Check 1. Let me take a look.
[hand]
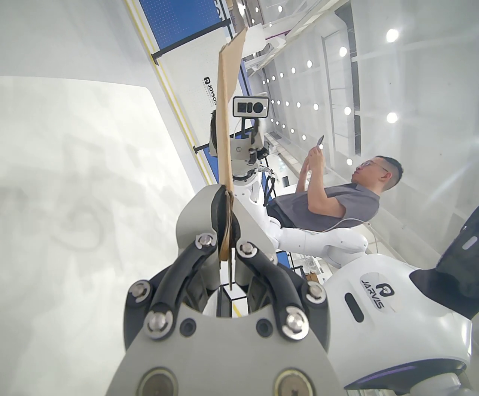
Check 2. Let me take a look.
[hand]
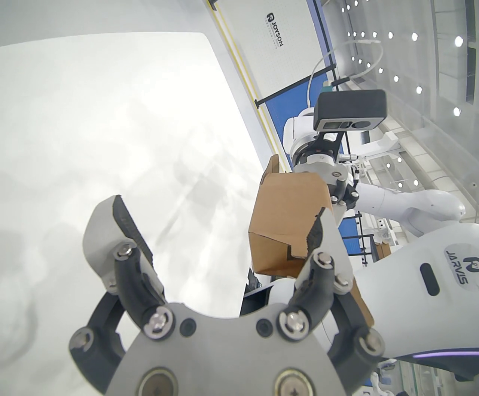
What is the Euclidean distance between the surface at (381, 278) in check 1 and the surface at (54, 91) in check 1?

0.734 meters

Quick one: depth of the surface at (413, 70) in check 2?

3.866 meters

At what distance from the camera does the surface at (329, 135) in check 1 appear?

5.263 meters

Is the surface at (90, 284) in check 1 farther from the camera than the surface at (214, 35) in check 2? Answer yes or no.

no

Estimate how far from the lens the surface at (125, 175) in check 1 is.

0.371 meters

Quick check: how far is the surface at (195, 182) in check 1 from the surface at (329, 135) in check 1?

4.587 meters

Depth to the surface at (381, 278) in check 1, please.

0.402 meters

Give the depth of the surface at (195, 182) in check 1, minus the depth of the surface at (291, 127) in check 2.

2.517 meters

